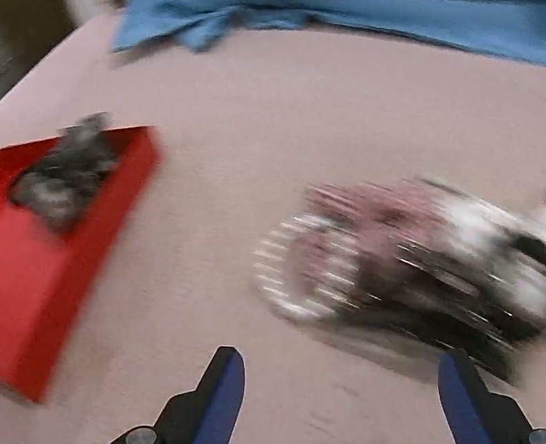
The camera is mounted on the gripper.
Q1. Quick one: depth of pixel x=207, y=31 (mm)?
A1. 512mm.

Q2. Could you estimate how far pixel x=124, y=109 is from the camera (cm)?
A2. 46cm.

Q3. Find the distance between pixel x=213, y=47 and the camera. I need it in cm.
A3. 52cm.

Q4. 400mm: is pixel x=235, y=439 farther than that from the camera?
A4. No.

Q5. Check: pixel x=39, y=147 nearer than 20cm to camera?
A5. No.

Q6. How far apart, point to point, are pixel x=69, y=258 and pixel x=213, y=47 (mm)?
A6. 368mm.

